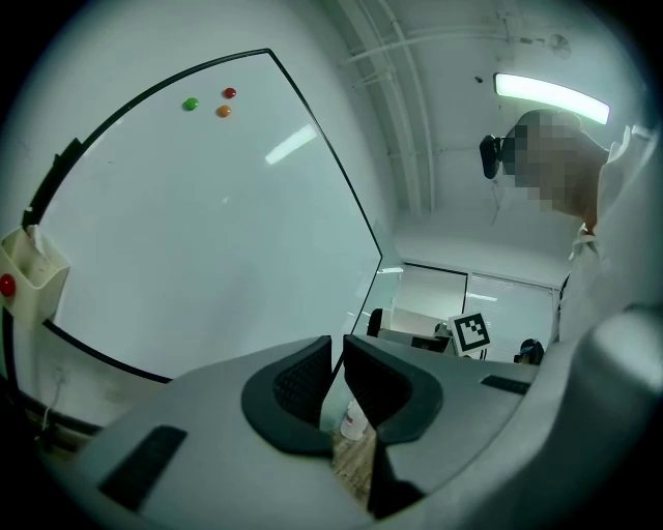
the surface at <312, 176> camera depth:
19.1 inches
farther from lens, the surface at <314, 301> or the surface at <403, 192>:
the surface at <403, 192>
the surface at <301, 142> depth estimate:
16.7 inches
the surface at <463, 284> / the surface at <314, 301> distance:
83.0 inches
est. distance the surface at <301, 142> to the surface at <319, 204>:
8.5 inches
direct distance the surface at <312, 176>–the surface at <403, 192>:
97.7 inches
